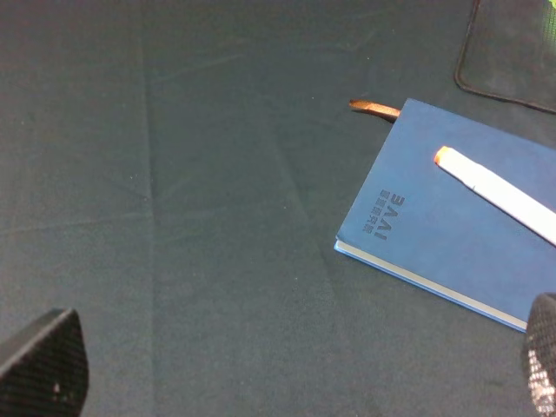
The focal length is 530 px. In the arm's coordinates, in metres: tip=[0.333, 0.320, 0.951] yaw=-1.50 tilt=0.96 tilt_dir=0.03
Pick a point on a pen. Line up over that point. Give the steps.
Pen: at (481, 180)
Going straight down, the gripper lands: below the image
Offset right in the image: about 0.154 m
Offset up in the image: about 0.183 m
Image right, in the arm's axes = (cos(yaw), sin(yaw)) = (cos(-1.50), sin(-1.50)) = (0.071, -0.997)
Image up, in the arm's axes = (-sin(yaw), cos(yaw)) = (0.997, 0.071)
Move = offset right * image right + offset up * image up = 0.154 * (0.071, -0.997) + 0.183 * (0.997, 0.071) = (0.193, -0.141) m
Goal = tip + move = (0.333, 0.320) + (0.193, -0.141) = (0.526, 0.179) m
Distance to move = sqrt(0.193^2 + (-0.141)^2) = 0.239 m
Lined up already (within 0.02 m)? 0.239 >= 0.02, so no
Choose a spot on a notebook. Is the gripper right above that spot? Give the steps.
Notebook: at (415, 225)
Going straight down, the gripper lands: below the image
Offset right in the image: about 0.104 m
Offset up in the image: about 0.151 m
Image right, in the arm's axes = (cos(yaw), sin(yaw)) = (cos(-1.50), sin(-1.50)) = (0.071, -0.997)
Image up, in the arm's axes = (-sin(yaw), cos(yaw)) = (0.997, 0.071)
Move = offset right * image right + offset up * image up = 0.104 * (0.071, -0.997) + 0.151 * (0.997, 0.071) = (0.158, -0.093) m
Goal = tip + move = (0.333, 0.320) + (0.158, -0.093) = (0.491, 0.227) m
Distance to move = sqrt(0.158^2 + (-0.093)^2) = 0.183 m
Lined up (within 0.02 m)? 0.183 >= 0.02, so no
